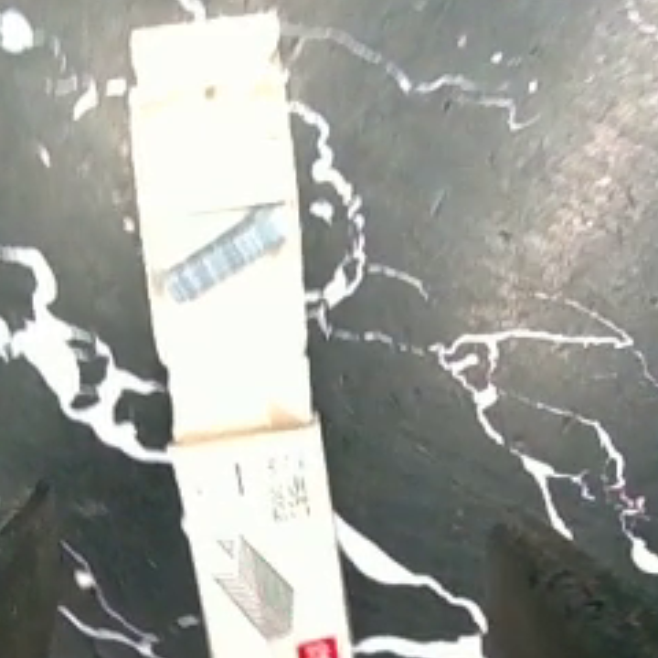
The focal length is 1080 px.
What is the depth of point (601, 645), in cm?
9.7
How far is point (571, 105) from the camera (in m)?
0.215
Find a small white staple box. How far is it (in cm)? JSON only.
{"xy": [217, 182], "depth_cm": 20.0}
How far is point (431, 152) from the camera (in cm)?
21.5
